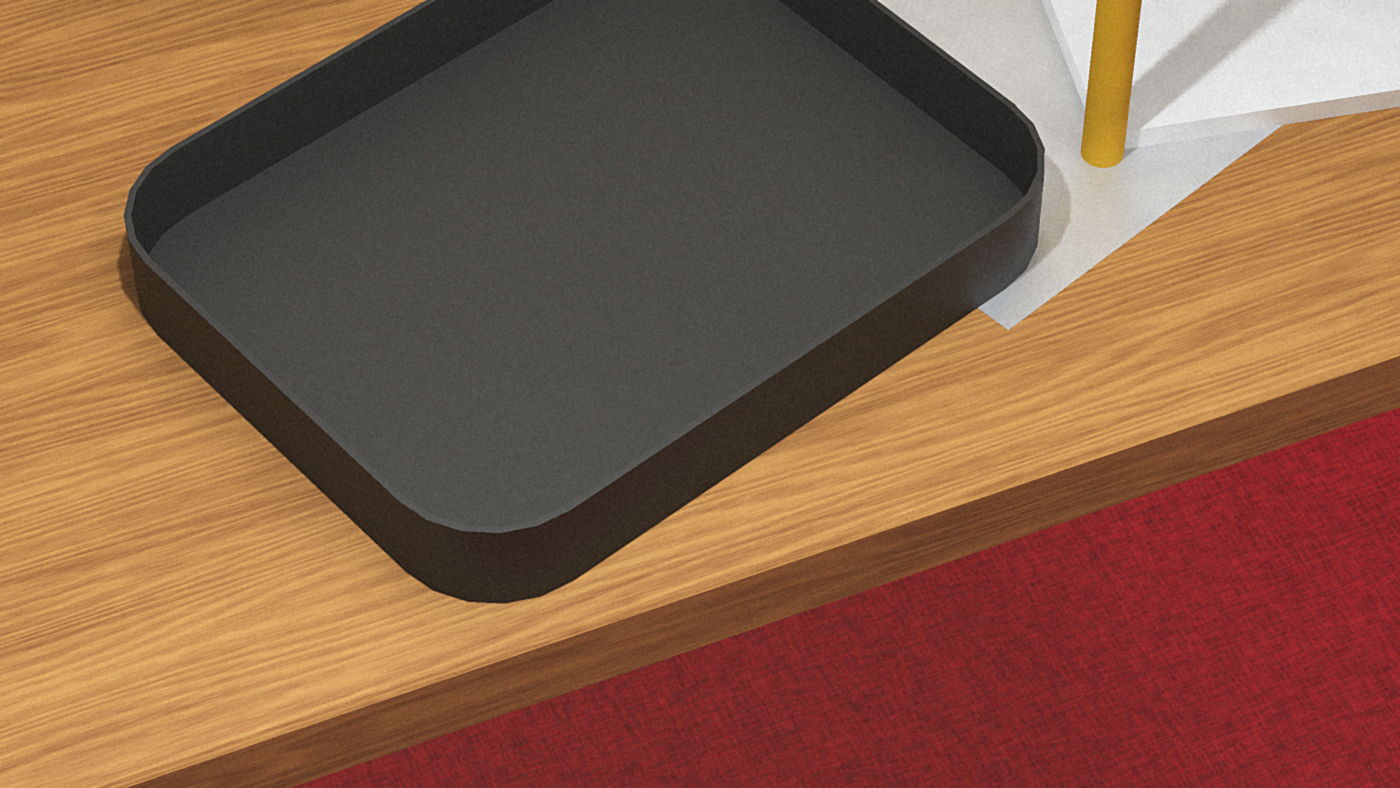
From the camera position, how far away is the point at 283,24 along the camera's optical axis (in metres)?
1.240

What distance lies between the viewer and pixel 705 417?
42.70 inches

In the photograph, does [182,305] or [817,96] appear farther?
[817,96]

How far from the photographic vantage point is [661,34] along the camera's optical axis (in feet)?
4.043

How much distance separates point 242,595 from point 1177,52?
0.360 m

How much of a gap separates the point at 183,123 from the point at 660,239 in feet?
0.537

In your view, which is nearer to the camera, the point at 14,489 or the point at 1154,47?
the point at 14,489

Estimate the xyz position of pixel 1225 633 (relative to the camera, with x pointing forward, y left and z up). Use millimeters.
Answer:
(2236, -313, -143)

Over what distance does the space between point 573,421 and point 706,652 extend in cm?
111.5

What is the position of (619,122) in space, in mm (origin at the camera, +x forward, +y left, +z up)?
(1205, 26, 87)

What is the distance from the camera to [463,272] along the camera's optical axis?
116.2 centimetres

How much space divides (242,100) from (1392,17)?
1.234 feet

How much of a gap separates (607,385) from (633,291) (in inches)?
1.54

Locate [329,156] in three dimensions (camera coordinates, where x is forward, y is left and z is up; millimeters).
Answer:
(1196, 118, 76)

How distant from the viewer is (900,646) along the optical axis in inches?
87.81

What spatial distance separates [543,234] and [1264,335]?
225 millimetres

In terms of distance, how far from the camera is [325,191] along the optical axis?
3.889ft

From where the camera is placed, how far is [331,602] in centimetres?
108.2

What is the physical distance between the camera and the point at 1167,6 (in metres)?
1.233

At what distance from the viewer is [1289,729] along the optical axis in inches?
86.22
